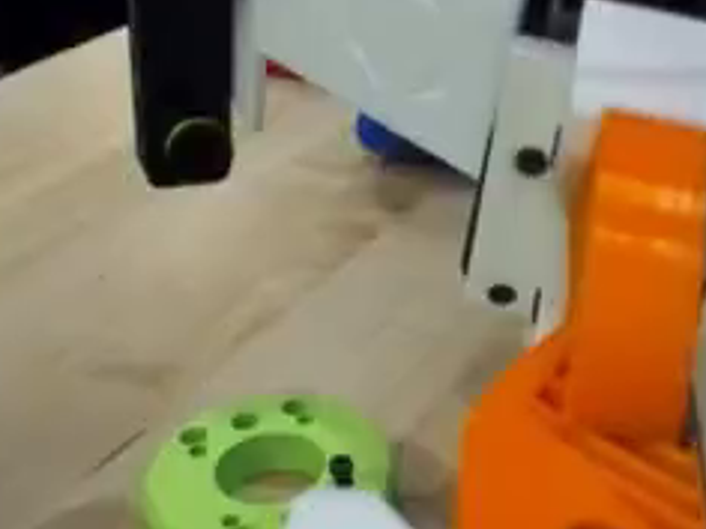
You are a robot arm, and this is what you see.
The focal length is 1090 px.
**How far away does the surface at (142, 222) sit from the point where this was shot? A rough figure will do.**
I'd say 0.60 metres.

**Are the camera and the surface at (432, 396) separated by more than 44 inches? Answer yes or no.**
no

